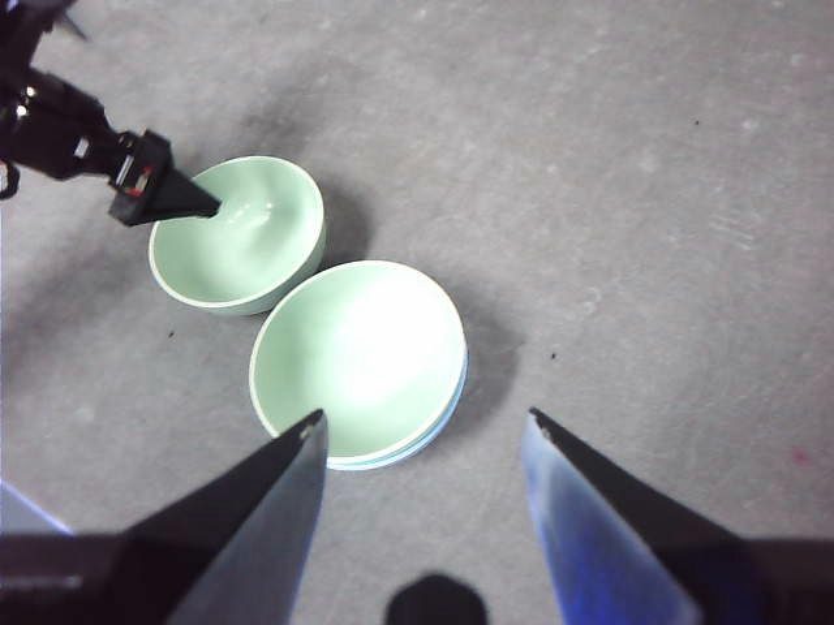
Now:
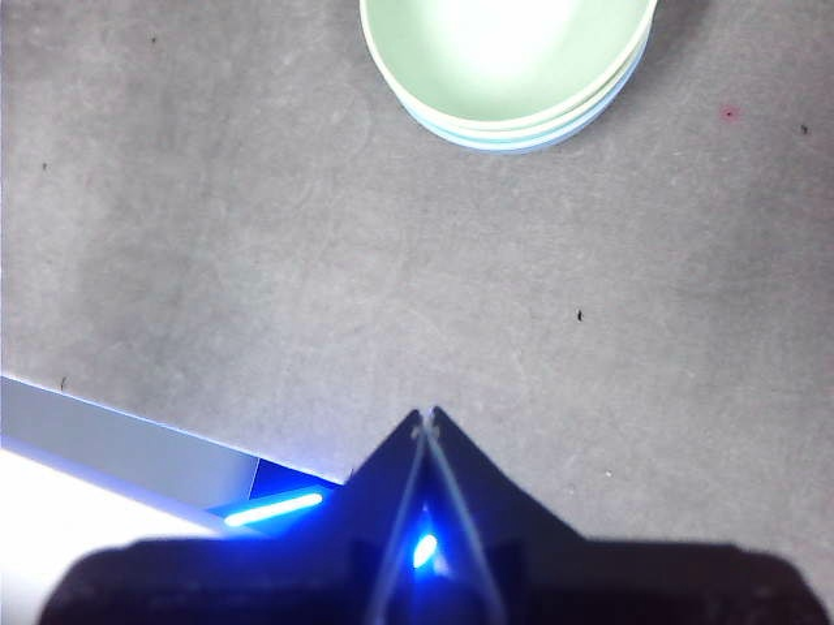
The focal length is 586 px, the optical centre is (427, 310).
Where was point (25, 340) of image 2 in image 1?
[89, 490]
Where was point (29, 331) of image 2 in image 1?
[96, 482]
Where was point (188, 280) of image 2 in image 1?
hidden
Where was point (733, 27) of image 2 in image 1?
[806, 385]
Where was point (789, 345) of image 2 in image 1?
out of view
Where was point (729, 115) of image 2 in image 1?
[801, 458]
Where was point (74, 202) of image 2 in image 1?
[188, 373]
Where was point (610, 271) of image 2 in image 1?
hidden
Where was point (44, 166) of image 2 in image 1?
[172, 333]
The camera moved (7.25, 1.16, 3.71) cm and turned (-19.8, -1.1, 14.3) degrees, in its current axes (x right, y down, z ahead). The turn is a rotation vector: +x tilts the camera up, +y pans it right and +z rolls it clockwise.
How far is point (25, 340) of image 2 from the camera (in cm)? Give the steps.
Same point in image 1: (89, 490)
Lens distortion: small
Corrected for the turn = (89, 490) rotated by (19.8, 1.1, -14.3) degrees = (151, 353)
Disparity in x = 151 - 25 = 126 px
Pixels from centre = 151 - 427 = -276 px
Depth = (focal length × move right - pixels from centre × move ahead) / disparity = (586 × 7.25 - (-276) × 3.71) / 126 = (4248.5 - (-1023.96)) / 126 = 5272.46 / 126 = 41.8 cm
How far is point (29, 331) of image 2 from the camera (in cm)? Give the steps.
Same point in image 1: (96, 482)
Lens distortion: small
Corrected for the turn = (96, 482) rotated by (19.8, 1.1, -14.3) degrees = (154, 345)
Disparity in x = 154 - 29 = 125 px
Pixels from centre = 154 - 427 = -273 px
Depth = (focal length × move right - pixels from centre × move ahead) / disparity = (586 × 7.25 - (-273) × 3.71) / 125 = (4248.5 - (-1012.83)) / 125 = 5261.33 / 125 = 42.1 cm
